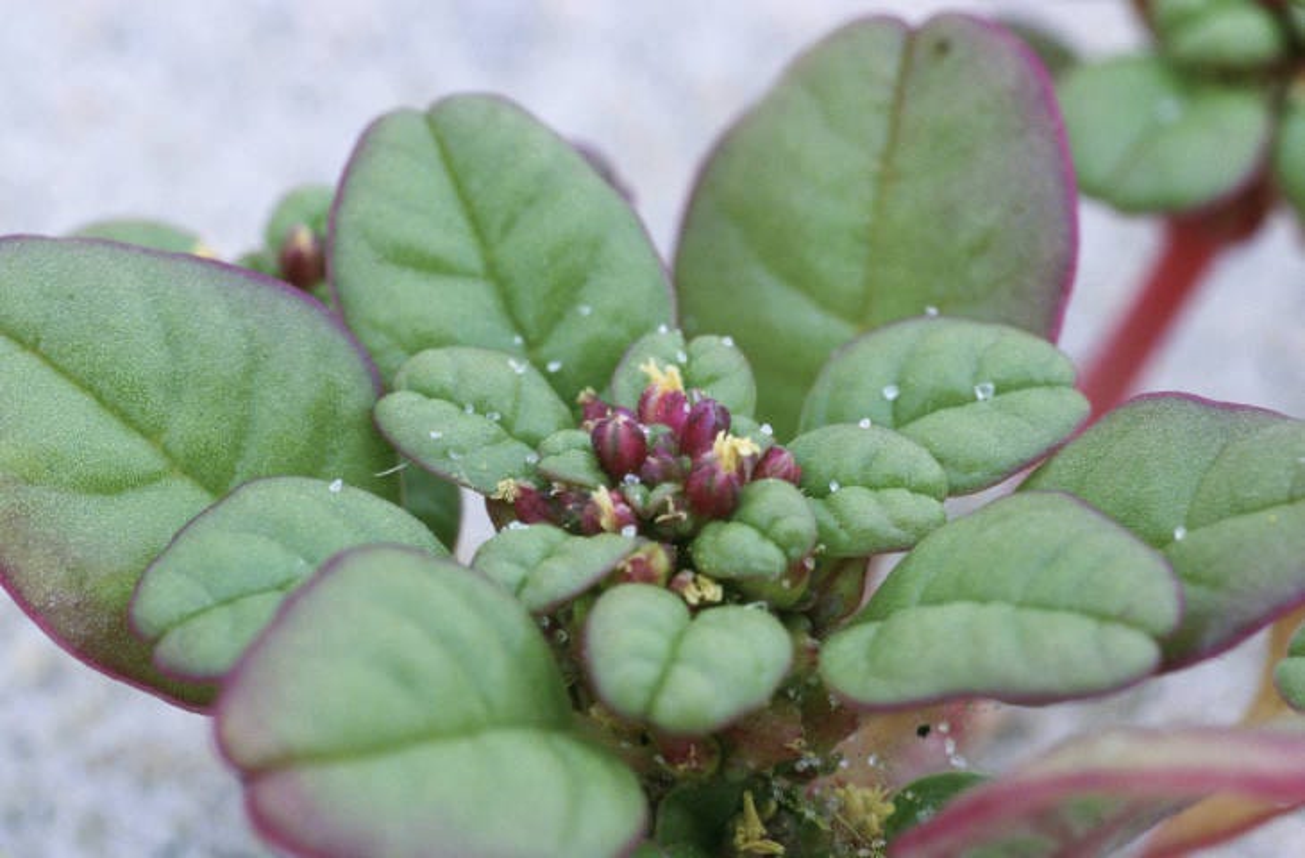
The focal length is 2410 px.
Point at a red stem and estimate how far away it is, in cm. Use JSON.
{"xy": [1152, 311], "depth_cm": 9.3}
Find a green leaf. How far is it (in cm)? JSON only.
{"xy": [880, 199], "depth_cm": 6.8}
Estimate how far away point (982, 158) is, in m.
0.066
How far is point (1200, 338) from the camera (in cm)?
11.2
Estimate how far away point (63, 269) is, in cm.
5.9
